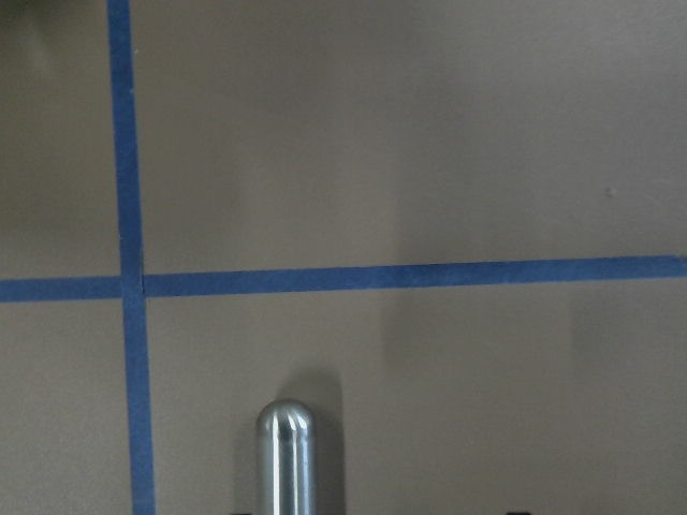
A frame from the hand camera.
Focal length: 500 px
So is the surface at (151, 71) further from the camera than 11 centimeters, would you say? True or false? True
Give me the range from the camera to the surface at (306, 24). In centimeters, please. 21.2 centimeters
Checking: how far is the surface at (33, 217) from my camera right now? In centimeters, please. 21.2 centimeters
